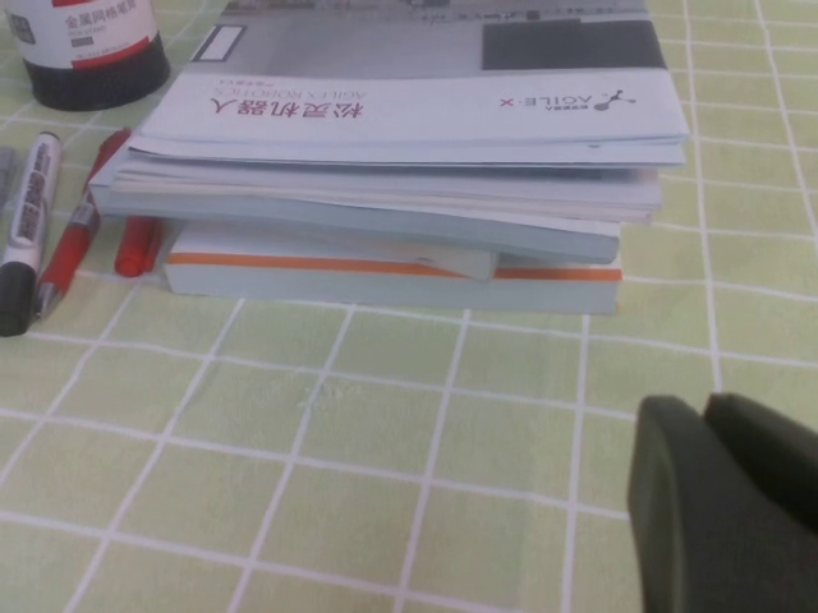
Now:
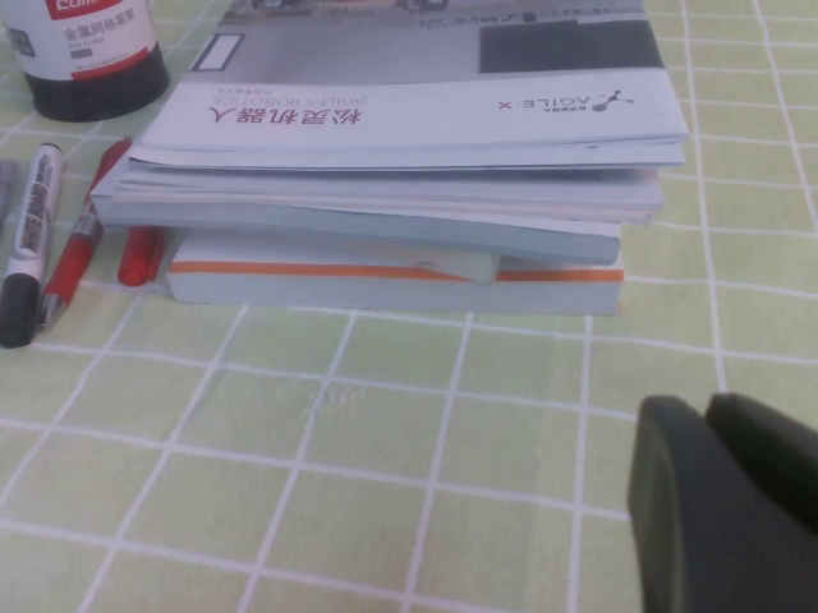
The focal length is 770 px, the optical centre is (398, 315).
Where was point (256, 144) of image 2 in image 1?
[256, 137]
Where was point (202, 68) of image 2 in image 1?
[203, 59]
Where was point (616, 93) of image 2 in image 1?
[618, 93]
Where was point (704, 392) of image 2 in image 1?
[702, 392]
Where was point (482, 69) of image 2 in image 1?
[484, 66]
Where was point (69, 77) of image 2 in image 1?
[69, 65]
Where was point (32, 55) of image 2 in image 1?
[32, 42]
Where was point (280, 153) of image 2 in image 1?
[280, 146]
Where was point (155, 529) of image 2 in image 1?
[148, 520]
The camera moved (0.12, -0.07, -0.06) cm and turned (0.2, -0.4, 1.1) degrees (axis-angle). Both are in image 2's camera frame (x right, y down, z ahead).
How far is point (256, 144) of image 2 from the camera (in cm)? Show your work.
Match in image 1: (256, 137)
Lens distortion: small
Without the rotation = (256, 137) rotated by (-0.2, 0.4, -1.1) degrees = (258, 143)
Parallax in x = 258 - 256 = 2 px, too small to triangulate
Estimated depth ≈ 30.7 cm
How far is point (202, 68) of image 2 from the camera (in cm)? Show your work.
Match in image 1: (203, 59)
Lens distortion: small
Without the rotation = (203, 59) rotated by (-0.2, 0.4, -1.1) degrees = (204, 66)
Parallax in x = 204 - 202 = 2 px, too small to triangulate
Estimated depth ≈ 35.5 cm
